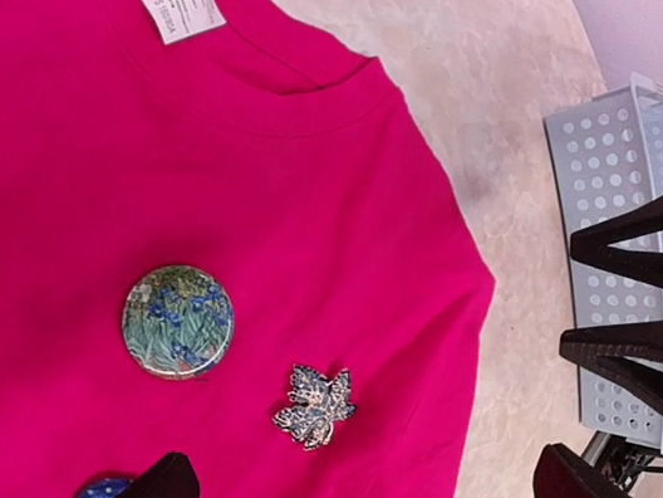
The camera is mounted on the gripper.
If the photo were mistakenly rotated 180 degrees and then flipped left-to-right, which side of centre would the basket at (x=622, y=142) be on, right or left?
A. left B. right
B.
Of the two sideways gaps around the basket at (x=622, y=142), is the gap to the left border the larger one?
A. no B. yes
B.
